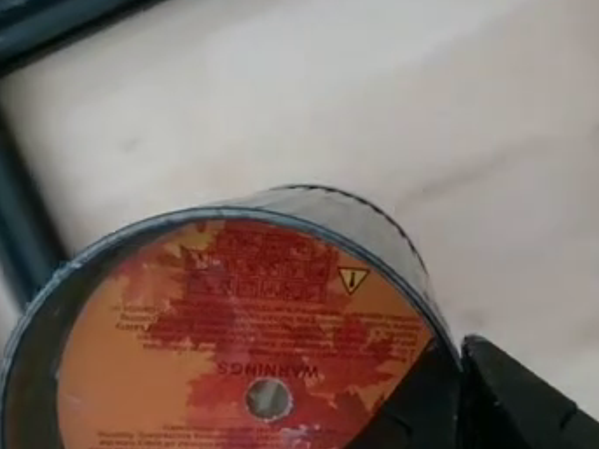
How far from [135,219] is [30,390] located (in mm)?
145

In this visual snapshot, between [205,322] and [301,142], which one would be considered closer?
[205,322]

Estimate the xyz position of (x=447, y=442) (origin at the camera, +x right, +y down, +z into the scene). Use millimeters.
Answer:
(17, 26, 63)

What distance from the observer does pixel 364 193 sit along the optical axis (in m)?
0.234

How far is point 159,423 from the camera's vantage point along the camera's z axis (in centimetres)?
11.4

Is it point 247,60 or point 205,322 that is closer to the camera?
point 205,322

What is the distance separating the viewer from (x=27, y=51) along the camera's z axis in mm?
252

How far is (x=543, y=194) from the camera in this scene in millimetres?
220

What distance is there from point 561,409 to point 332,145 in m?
0.178

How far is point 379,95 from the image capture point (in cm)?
23.1

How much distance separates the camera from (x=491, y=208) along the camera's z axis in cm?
22.4

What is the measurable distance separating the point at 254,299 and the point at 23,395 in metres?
0.045

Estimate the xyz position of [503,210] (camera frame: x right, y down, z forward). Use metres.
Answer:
(0.084, -0.006, 0.223)

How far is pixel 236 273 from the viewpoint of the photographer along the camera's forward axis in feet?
0.353

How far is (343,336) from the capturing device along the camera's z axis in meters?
0.107

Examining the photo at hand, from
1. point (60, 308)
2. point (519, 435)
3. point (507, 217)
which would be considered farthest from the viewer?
point (507, 217)

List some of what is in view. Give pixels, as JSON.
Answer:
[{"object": "orange-red glass cup", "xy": [240, 378]}]

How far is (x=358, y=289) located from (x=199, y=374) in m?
0.035
